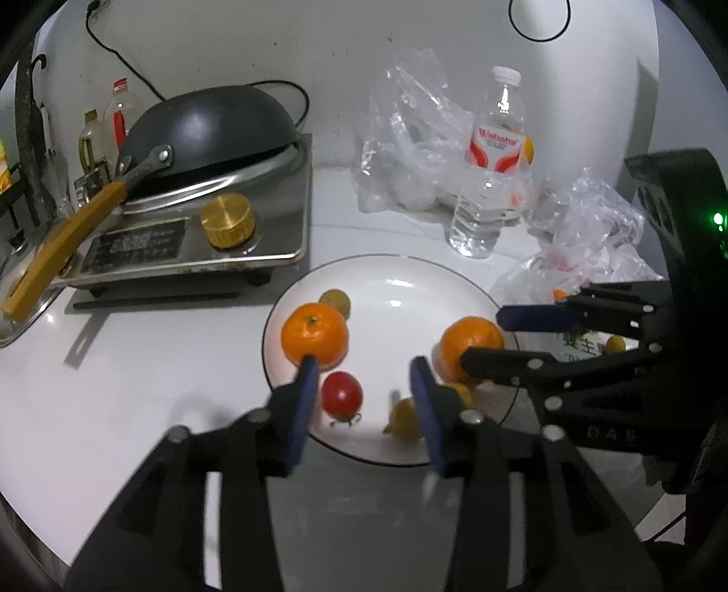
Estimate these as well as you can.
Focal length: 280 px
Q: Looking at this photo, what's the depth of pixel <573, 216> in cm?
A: 26.0
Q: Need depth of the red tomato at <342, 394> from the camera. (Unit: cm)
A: 14.6
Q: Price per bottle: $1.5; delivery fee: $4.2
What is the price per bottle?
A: $1.5
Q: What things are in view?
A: Plate, fruit, wok, cooker, water bottle, plastic bags, robot grippers
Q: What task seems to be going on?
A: Robot grippers seem to be picking up or placing fruit on a plate.
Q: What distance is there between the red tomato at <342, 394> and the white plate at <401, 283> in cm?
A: 12.3
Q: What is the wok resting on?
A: The cooker with a gold knob
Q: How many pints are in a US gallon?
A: 8 pints
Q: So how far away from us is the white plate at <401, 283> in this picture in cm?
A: 24.1
